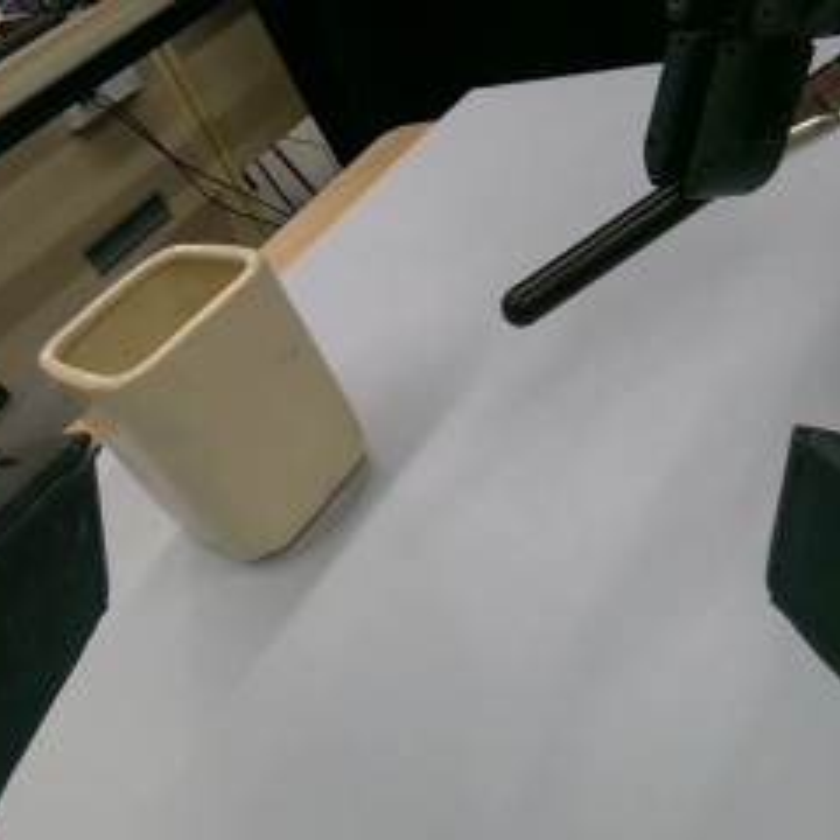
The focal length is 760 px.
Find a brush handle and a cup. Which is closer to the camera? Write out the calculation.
Brush handle: at (603, 250), depth ≈ 21.0 cm
Cup: at (211, 400), depth ≈ 27.2 cm
Compare the depths: 21.0 < 27.2
Closer: brush handle
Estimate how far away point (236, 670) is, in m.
0.286
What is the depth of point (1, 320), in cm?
140.0
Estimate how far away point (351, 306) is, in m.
0.450
